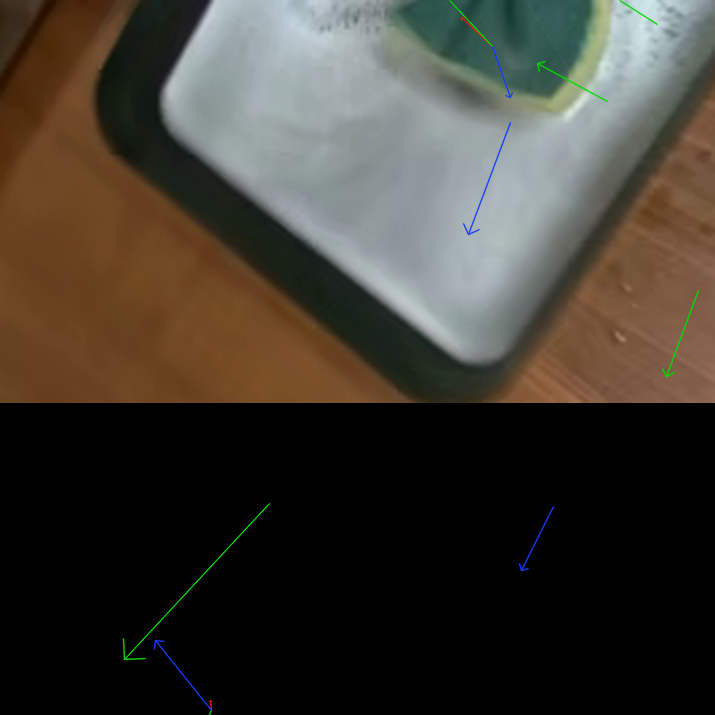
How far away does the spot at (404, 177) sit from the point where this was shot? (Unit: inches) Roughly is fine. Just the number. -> 13
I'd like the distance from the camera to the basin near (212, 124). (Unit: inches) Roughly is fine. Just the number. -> 14
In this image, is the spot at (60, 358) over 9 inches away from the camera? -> Yes
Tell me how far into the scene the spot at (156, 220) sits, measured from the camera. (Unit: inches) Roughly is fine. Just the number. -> 15
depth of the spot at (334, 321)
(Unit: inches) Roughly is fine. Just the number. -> 13
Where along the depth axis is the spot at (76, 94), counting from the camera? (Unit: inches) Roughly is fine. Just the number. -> 15
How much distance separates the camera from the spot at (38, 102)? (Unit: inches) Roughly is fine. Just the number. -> 15
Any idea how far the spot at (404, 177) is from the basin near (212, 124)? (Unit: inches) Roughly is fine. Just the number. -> 3
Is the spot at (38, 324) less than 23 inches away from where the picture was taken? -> Yes
